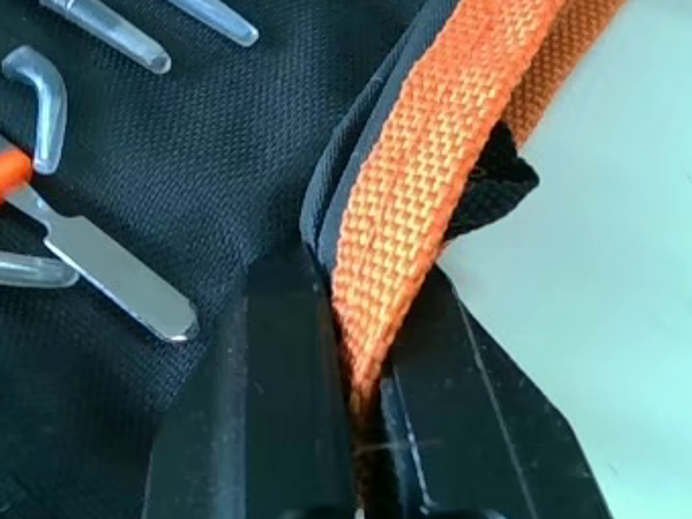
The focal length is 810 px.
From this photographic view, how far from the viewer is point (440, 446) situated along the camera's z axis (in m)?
0.06

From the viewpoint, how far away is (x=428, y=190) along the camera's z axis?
77 millimetres

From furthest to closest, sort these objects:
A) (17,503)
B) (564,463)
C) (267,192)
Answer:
(267,192)
(17,503)
(564,463)

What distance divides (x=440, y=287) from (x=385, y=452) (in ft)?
0.06

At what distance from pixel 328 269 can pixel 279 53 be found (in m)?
0.06

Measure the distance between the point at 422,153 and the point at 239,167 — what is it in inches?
1.63

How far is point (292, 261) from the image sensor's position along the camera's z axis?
0.267 feet

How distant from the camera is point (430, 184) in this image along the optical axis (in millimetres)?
77

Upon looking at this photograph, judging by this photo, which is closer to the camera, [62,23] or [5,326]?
[5,326]

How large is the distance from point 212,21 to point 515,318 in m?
0.07

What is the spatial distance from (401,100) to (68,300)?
0.170 feet

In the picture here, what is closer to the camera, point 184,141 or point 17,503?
point 17,503

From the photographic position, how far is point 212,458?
0.200 ft

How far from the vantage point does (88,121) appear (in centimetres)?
11.7

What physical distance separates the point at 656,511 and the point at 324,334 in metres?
0.06

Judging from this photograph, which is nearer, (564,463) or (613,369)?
(564,463)

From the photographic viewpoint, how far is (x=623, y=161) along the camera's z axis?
12.9 centimetres

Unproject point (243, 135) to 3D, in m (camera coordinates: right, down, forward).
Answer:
(-0.015, -0.018, 0.117)

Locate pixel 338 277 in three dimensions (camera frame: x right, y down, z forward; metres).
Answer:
(-0.001, 0.002, 0.075)

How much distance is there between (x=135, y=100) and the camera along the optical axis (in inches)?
4.70

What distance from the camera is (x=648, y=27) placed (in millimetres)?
140

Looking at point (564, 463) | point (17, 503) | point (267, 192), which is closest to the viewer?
point (564, 463)

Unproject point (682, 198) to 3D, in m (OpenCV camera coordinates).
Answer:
(0.051, -0.010, 0.128)
